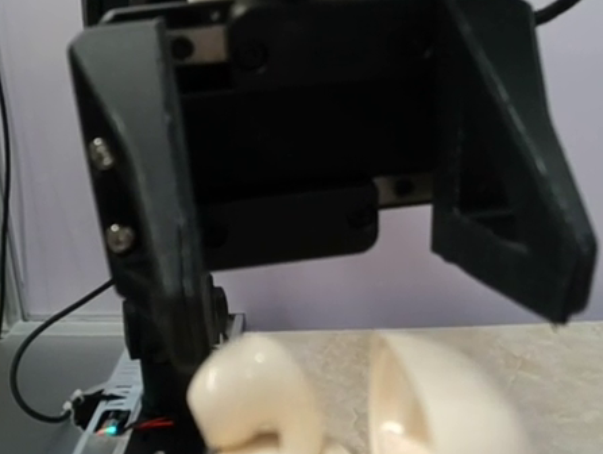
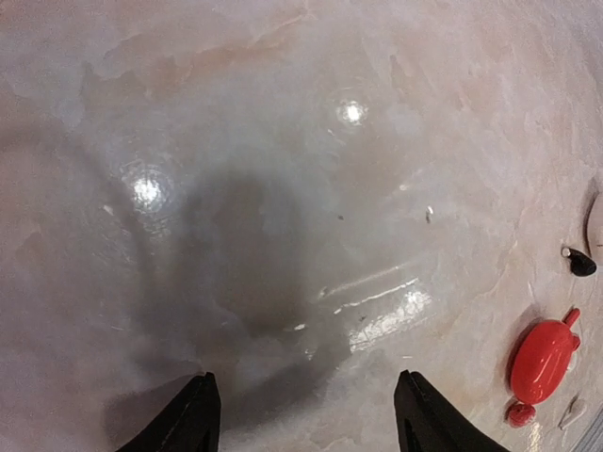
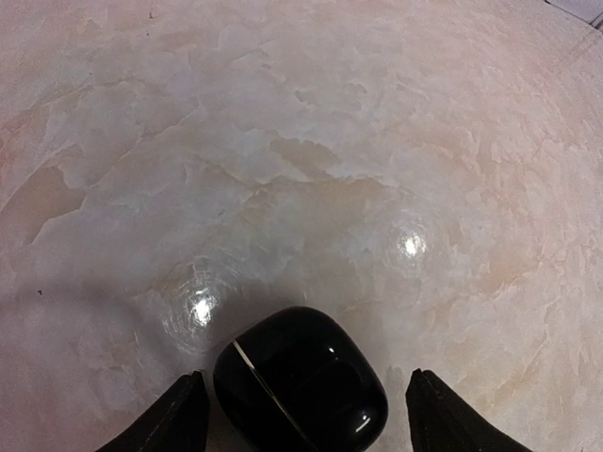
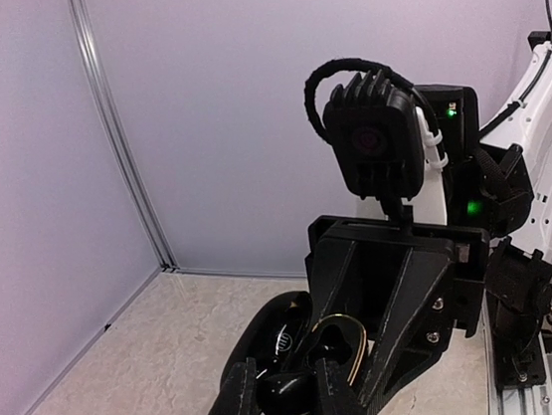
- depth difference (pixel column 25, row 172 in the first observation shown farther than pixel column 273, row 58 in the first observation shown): 63.2 centimeters.
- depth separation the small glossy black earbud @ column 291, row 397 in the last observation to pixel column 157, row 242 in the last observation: 78.8 centimeters.
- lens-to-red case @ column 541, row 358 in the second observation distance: 13.0 centimeters.
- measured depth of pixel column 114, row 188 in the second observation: 8.6 centimeters.
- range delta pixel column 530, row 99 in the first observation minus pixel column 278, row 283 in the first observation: -70.9 centimeters.
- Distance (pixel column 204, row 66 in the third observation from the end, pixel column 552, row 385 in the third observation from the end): 22.4 centimeters.
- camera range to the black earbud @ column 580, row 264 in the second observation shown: 15.6 centimeters.
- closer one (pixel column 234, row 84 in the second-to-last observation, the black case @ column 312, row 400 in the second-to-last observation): The black case @ column 312, row 400 in the second-to-last observation.
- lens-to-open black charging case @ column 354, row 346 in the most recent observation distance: 11.6 centimeters.
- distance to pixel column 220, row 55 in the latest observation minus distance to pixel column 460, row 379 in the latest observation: 22.2 centimeters.
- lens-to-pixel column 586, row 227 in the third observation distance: 16.4 centimeters.
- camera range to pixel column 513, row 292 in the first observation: 13.3 centimeters.
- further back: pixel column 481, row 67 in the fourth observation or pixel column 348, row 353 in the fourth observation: Pixel column 481, row 67 in the fourth observation.
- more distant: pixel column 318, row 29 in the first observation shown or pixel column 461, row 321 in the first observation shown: Pixel column 461, row 321 in the first observation shown.
